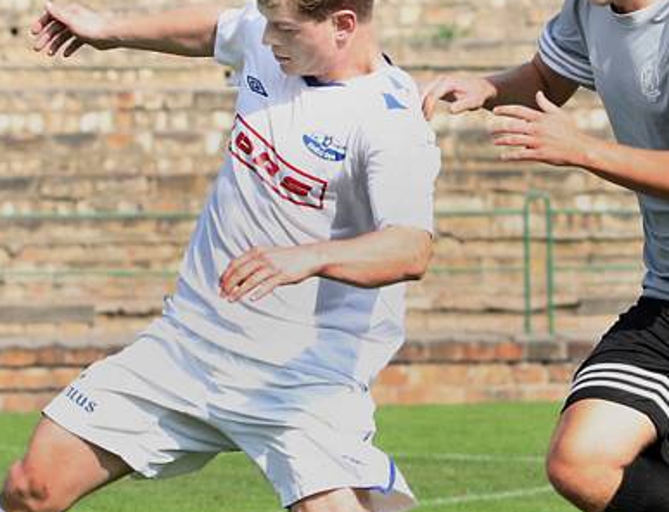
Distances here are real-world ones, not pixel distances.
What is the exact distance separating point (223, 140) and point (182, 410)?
4024 centimetres

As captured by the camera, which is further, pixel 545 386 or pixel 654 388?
pixel 545 386

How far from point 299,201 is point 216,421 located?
23.8 inches

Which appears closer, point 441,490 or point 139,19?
point 139,19

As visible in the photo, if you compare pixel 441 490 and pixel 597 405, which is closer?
pixel 597 405

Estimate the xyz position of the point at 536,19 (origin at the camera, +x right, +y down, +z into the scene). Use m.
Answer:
(2.30, -2.68, 60.53)

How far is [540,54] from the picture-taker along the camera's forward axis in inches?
583

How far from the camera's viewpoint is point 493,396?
46890mm

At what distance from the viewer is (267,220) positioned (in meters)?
13.7

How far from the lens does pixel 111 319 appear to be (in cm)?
5238

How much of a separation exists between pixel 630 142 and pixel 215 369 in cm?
124

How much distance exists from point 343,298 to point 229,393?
16.9 inches

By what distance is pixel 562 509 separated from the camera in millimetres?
28029

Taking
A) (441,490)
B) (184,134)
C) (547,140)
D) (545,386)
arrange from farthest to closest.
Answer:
(184,134) > (545,386) > (441,490) > (547,140)

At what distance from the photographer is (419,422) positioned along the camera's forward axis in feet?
137

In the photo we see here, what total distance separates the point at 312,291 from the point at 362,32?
2.35 ft

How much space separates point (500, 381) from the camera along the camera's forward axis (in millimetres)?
47110

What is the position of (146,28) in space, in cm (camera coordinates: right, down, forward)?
(-52, -62, 1464)

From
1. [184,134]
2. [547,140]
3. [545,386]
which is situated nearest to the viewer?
[547,140]

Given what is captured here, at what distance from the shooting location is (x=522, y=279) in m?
52.4

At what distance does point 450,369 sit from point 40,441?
109ft

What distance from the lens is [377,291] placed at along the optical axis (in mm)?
14023

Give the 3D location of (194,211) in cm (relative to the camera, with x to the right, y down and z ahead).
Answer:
(-140, -44, 5333)
